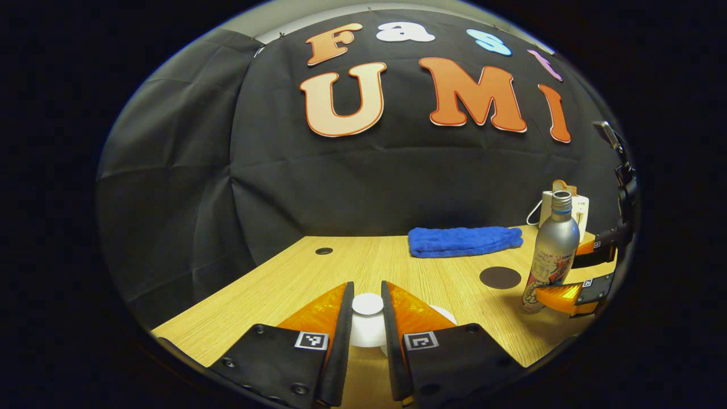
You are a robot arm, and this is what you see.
**Say whether the wooden worktop at pixel column 341, row 266 is located less than 26 in from the camera that shot this.**
Yes.

**does the camera sit more than 8.2 in from the dark round coaster at pixel column 500, row 278**
Yes.

**Now find how far the dark round coaster at pixel column 500, row 278 is from the wooden worktop at pixel column 341, row 266. Answer in inches.**
~15.2 in.

**Could you estimate how much farther the point at column 334, row 150 is from the camera than the point at column 432, row 111, in inches?**
~4.5 in.

**Tell me the distance from the viewpoint to the white ceramic teacup lid at pixel column 368, row 304. Answer in inches.**
~4.3 in.

